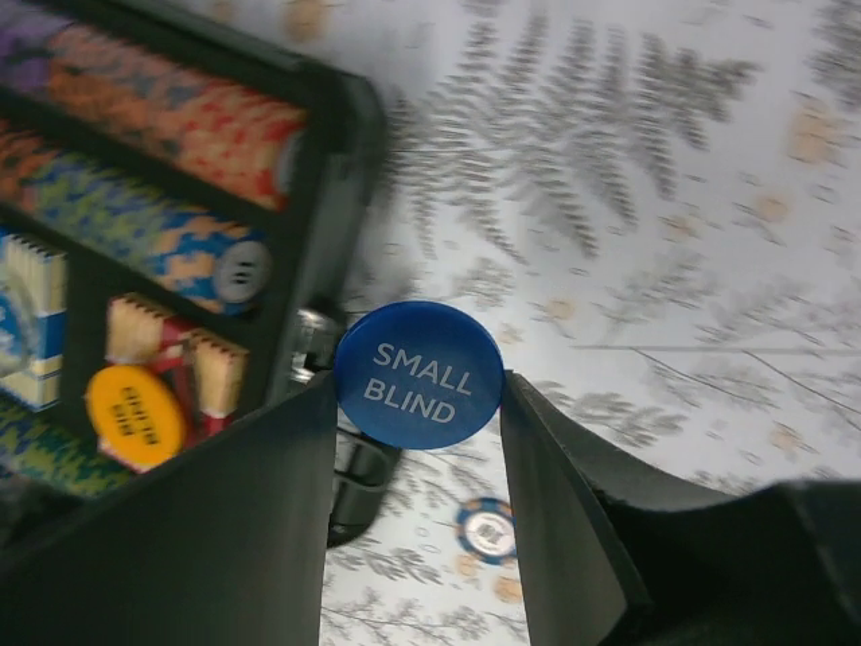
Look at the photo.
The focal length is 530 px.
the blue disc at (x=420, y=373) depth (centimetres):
14.3
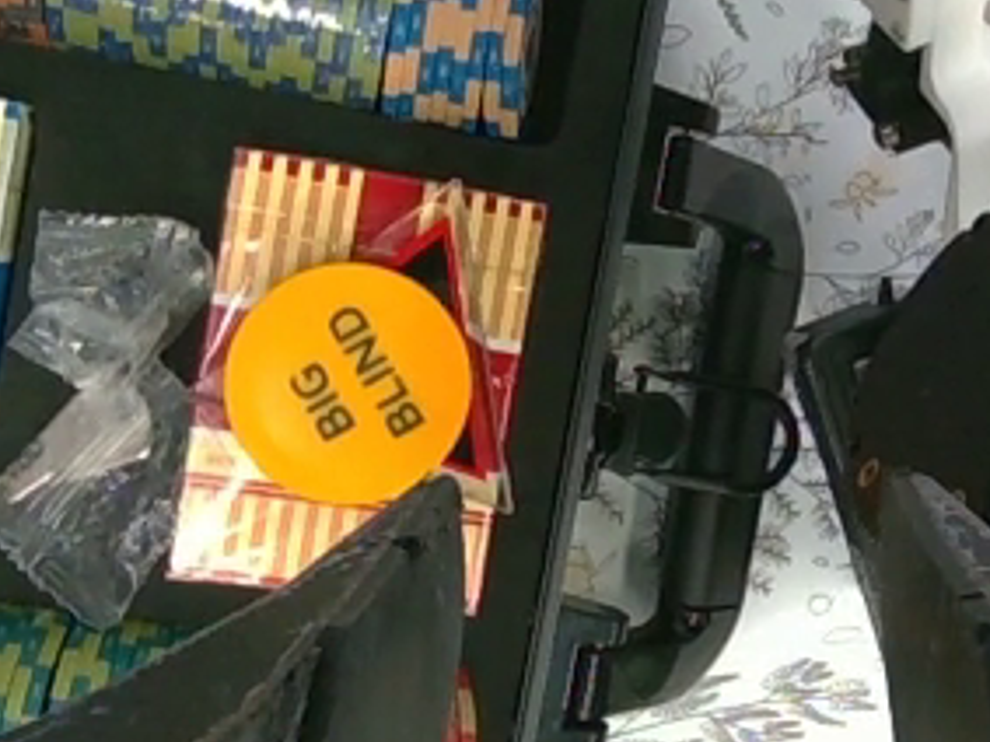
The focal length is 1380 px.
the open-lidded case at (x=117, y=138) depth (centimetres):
28.4
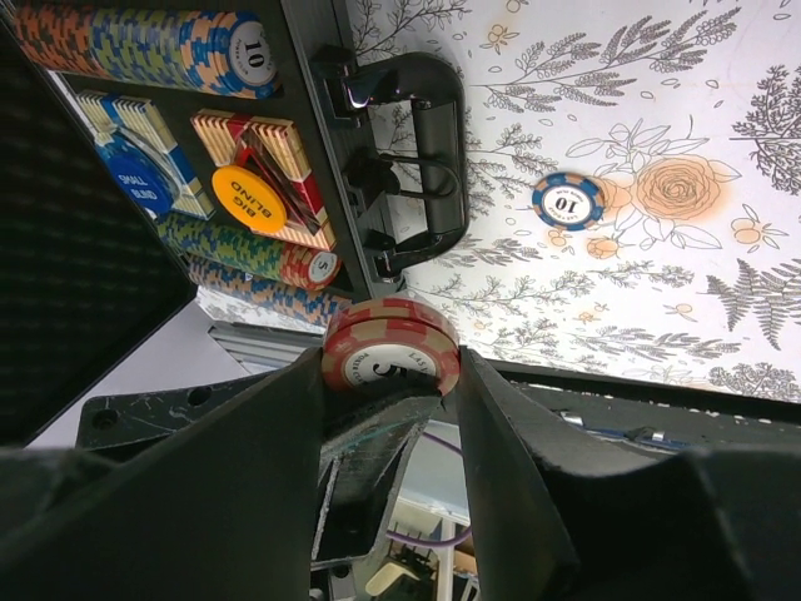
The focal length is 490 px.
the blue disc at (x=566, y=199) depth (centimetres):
27.6
